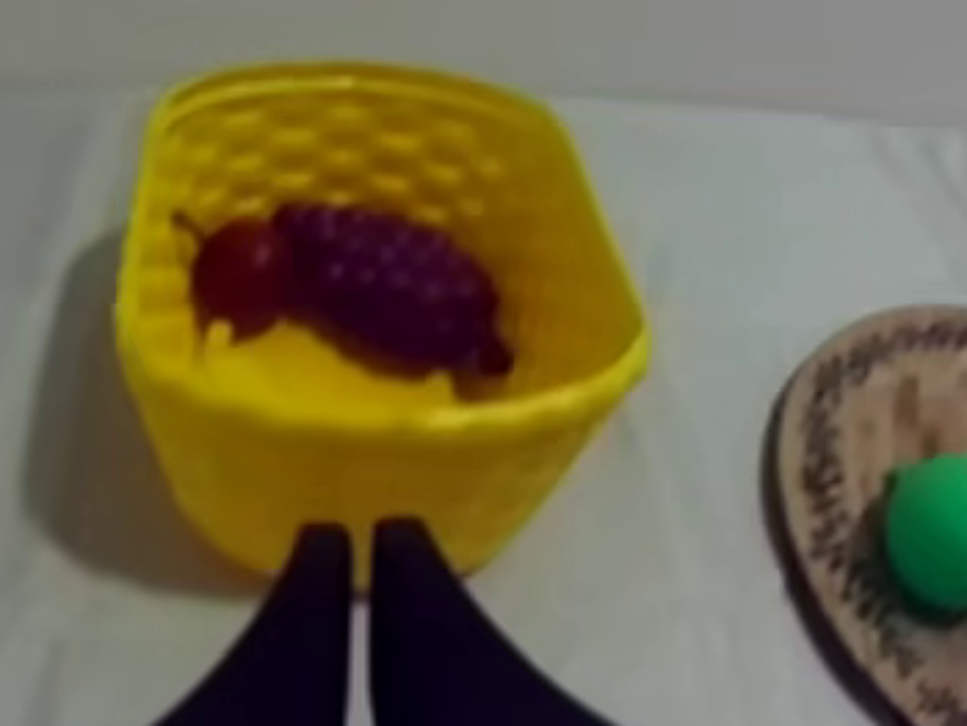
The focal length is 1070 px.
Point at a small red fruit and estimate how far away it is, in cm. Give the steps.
Pixel: (236, 271)
Edges: (241, 222), (241, 340)
Size in pixels = 340 - 222 = 118 px
Actual size ≈ 5.7 cm
Depth = focal length · actual size / size in pixels = 1070 · 5.7 / 118 = 51.7 cm
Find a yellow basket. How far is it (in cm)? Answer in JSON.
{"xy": [377, 451], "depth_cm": 34.2}
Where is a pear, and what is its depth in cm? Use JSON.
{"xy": [957, 531], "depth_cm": 37.8}
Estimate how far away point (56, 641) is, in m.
0.385
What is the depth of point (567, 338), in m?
0.436
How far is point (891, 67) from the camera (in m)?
0.734
